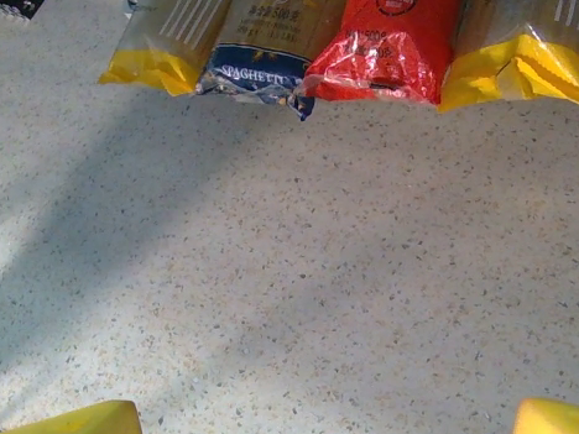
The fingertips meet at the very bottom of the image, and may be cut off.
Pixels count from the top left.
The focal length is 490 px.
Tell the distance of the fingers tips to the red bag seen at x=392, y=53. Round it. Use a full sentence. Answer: The red bag seen at x=392, y=53 is located 20 cm from the end effector's fingertips.
